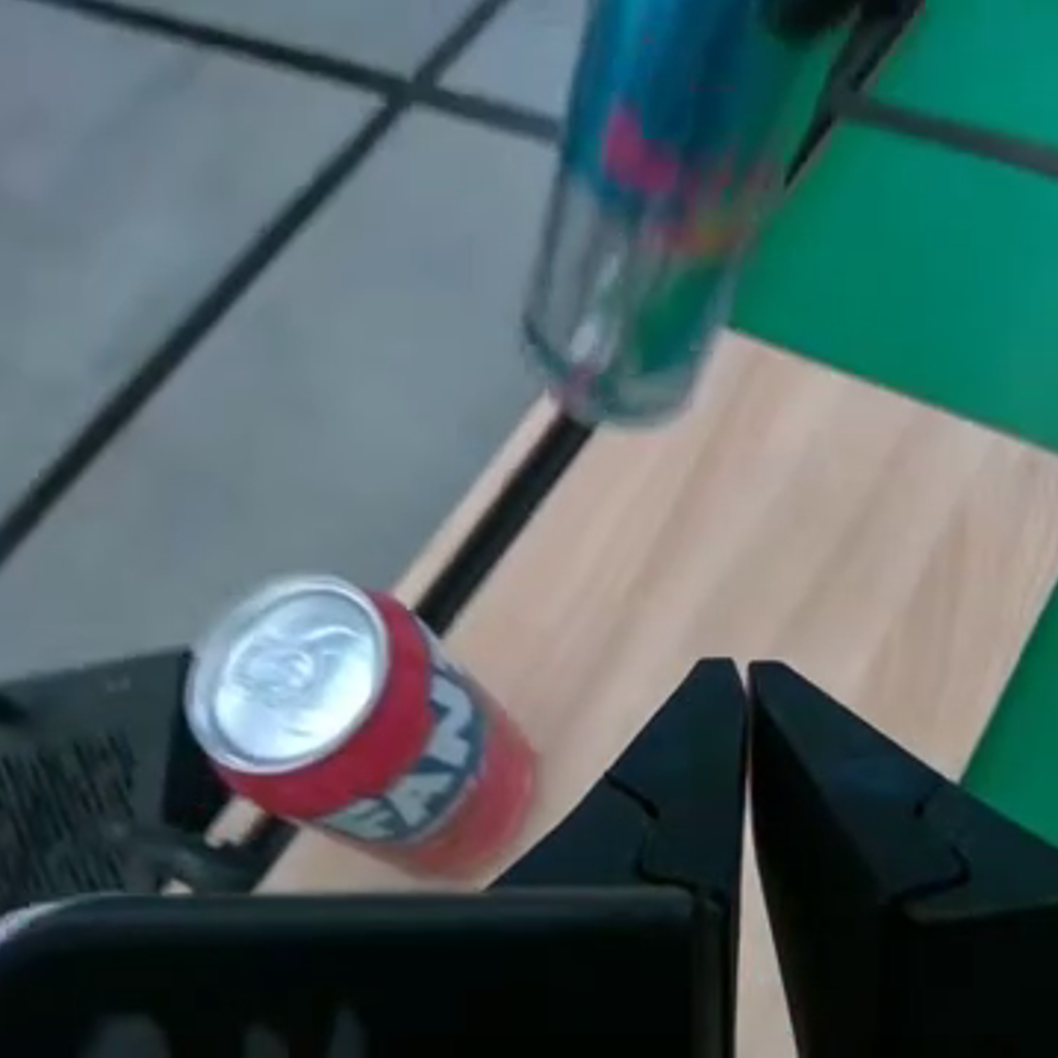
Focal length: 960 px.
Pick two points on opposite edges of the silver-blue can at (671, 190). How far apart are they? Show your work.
Real span ≈ 4.6 cm
Opposite edges: (560, 147), (755, 224)
Apparent span = √((755 - 560)² + (224 - 147)²) = 210 px
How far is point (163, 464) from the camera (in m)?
1.64
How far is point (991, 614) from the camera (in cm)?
35.0
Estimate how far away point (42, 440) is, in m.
1.72
